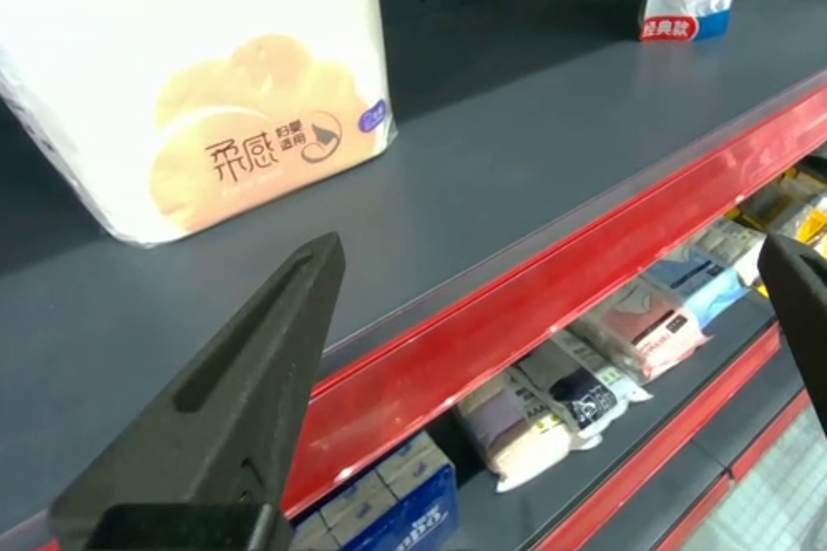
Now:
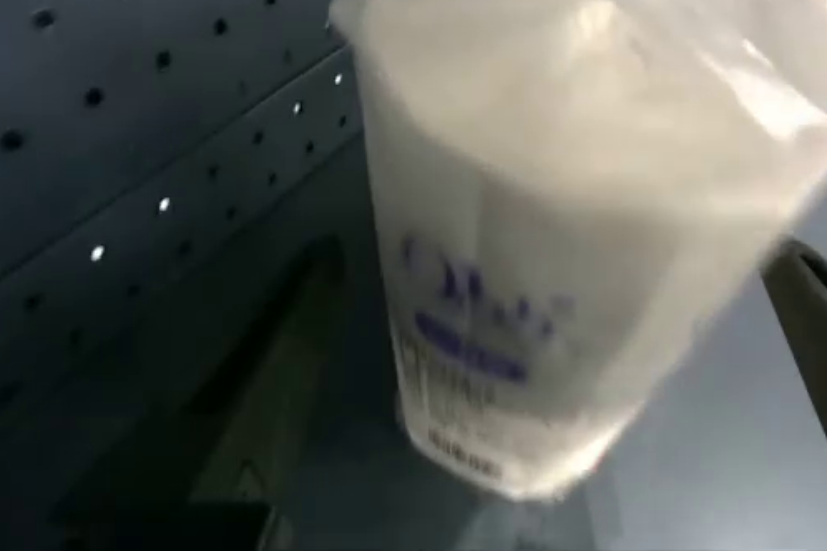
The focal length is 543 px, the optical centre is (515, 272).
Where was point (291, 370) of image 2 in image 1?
on the gripper
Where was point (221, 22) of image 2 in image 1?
out of view
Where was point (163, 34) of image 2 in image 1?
out of view
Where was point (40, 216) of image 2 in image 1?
out of view
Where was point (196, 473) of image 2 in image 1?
on the gripper
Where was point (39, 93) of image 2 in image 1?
out of view
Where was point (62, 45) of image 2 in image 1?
out of view
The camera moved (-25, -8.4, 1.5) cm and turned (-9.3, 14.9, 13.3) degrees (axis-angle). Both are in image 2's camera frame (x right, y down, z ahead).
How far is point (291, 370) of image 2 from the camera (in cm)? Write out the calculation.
In image 1: it moves with the camera, so can't triangulate
Depth by eye ≈ 9.5 cm
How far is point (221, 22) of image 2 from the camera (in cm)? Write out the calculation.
In image 1: out of view, so can't triangulate
Depth by eye ≈ 20.8 cm
